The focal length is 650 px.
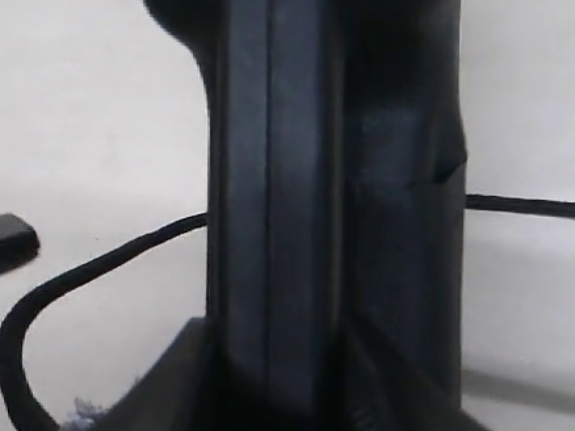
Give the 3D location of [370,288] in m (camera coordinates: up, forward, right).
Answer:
(-0.015, 0.133, 0.017)

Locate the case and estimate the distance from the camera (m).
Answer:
[282,122], 0.104 m

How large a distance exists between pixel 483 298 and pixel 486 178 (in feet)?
0.180

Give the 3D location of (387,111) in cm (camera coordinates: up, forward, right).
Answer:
(2.1, 13.2, 2.0)

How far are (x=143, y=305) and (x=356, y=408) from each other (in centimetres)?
27.0

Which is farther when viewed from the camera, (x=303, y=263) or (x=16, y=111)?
(x=16, y=111)

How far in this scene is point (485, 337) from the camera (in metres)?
0.299

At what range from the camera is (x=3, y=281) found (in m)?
0.379

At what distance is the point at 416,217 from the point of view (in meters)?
0.133

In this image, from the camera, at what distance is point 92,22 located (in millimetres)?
365

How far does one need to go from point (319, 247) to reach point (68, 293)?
0.973ft

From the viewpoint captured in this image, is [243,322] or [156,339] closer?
[243,322]

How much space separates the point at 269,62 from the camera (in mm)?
105

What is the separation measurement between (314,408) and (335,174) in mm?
37

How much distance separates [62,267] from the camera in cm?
36.7

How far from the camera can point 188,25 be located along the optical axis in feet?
0.389

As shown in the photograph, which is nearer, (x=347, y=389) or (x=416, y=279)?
(x=347, y=389)

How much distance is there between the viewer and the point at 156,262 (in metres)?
0.349
